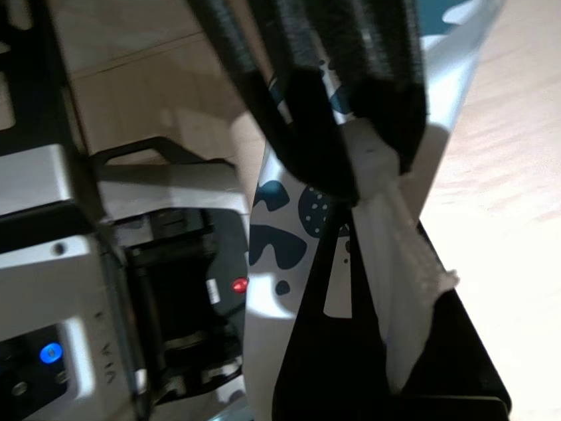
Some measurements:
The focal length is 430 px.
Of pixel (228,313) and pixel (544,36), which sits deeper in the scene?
Pixel (228,313) is further away.

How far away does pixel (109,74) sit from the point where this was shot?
Somewhere near 46.4 inches.

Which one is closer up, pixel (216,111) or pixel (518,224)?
Should be pixel (518,224).

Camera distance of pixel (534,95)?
About 8.7 inches.

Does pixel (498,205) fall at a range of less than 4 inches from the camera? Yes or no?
No.

